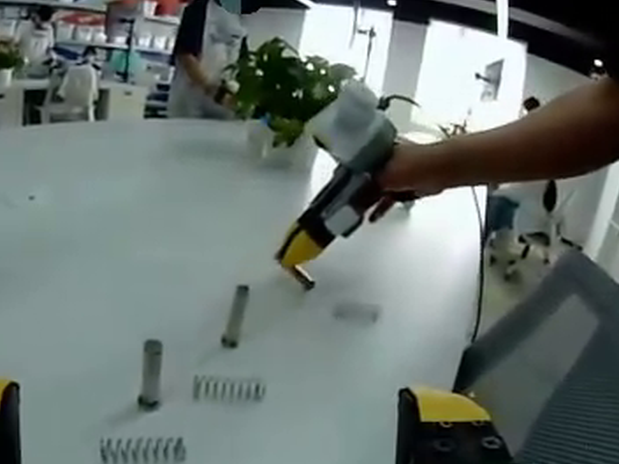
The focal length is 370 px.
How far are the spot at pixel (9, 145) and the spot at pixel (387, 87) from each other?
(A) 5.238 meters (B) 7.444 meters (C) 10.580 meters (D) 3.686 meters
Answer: A
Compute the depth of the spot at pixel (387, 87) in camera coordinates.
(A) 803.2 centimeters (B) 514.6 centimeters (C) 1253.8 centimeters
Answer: B
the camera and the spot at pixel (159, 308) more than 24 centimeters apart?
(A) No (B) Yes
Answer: B
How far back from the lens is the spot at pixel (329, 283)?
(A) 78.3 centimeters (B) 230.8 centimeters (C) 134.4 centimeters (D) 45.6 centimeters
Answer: D
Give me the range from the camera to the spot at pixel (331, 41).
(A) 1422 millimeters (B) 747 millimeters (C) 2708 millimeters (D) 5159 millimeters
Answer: D
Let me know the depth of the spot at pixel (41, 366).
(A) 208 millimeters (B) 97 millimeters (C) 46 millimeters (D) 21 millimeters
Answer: A
